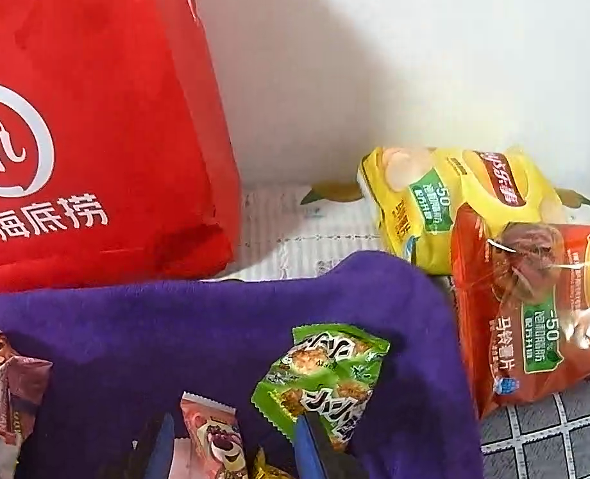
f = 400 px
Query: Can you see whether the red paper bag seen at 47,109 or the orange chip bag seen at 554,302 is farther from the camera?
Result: the orange chip bag
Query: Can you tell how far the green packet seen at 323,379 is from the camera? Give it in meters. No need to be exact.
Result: 0.18 m
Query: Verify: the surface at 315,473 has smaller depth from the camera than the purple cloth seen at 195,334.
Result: yes
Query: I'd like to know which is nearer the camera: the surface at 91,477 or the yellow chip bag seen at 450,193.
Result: the surface at 91,477
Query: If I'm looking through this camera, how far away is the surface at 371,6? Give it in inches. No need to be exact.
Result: 10 in
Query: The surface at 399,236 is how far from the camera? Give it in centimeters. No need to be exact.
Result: 26 cm
